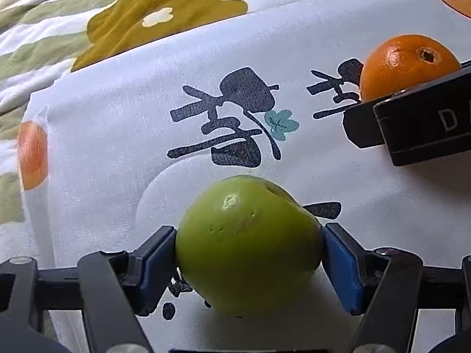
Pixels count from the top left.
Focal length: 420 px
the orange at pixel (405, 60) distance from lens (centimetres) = 18.8
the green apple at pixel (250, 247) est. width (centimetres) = 4.6
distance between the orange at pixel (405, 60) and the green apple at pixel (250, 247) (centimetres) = 12.0
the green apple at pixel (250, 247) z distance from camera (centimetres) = 12.4
